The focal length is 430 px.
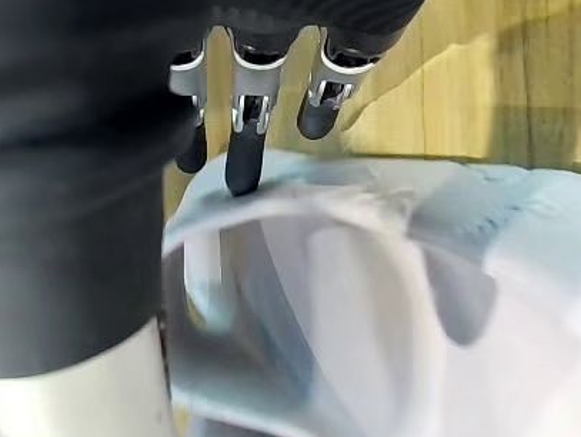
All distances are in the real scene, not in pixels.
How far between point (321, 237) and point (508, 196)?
5.7cm

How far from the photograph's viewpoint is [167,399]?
73 millimetres

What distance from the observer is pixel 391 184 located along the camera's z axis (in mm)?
140

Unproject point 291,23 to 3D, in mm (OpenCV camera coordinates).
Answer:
(0, -33, 72)

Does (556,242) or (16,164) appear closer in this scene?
(16,164)

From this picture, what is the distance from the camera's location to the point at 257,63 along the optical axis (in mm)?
110

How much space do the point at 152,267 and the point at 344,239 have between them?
0.10m

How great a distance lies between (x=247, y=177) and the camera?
0.501 feet

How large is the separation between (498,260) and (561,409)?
0.130ft

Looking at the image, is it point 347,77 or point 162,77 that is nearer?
point 162,77

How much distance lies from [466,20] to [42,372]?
133 mm

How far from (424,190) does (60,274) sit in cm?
10.9

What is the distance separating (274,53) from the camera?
107 millimetres

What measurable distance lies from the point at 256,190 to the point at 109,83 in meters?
0.12

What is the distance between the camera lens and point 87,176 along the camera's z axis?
46mm

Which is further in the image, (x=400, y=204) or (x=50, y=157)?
(x=400, y=204)

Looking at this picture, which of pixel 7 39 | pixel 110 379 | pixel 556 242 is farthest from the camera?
pixel 556 242

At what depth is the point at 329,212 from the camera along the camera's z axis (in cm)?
14.5

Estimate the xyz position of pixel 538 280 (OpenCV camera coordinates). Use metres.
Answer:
(0.056, 0.014, 0.110)

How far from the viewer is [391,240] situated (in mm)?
135

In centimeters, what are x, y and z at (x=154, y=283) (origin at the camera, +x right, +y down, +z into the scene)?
(-2.1, 1.0, 6.4)

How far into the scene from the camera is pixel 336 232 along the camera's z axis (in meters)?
0.15

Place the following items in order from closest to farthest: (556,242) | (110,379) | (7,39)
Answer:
(7,39) < (110,379) < (556,242)
